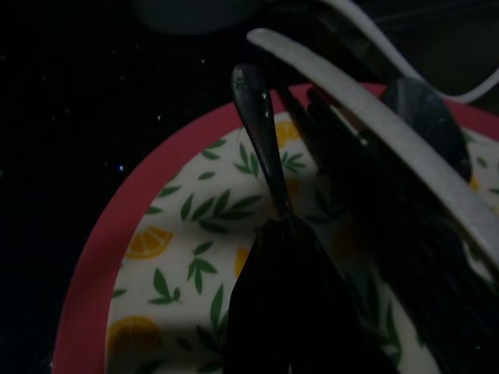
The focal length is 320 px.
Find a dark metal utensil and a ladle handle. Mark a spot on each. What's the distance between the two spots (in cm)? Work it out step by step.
Dark metal utensil: pixel (260, 132), depth ≈ 14.7 cm
Ladle handle: pixel (373, 117), depth ≈ 14.4 cm
Gap across the image ≈ 5.2 cm
Depth gap = 14.7 - 14.4 = 0.3 cm
Distance = √(gap across the image² + depth gap²) = √(5.2² + 0.3²) = 5.2 cm
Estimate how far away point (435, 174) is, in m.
0.130
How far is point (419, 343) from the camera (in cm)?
10.2
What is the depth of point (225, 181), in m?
0.147
